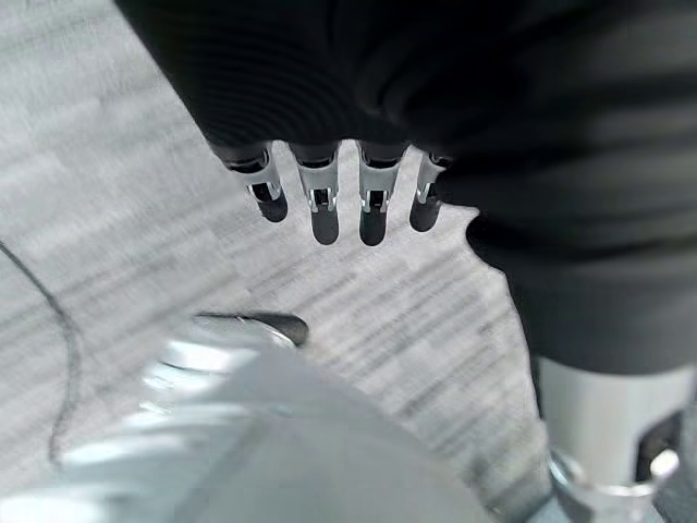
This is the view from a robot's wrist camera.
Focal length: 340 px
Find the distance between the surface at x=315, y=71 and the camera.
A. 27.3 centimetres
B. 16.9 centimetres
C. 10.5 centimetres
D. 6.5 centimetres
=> D
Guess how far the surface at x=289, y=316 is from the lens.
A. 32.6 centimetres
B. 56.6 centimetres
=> B
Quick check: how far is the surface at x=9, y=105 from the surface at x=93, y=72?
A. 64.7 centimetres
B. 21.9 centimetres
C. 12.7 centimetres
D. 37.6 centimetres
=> C
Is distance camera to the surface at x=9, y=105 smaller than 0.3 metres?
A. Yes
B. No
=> B
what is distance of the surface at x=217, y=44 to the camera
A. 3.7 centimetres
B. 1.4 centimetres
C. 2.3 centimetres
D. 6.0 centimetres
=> D
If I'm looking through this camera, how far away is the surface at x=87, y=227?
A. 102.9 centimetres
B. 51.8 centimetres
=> B
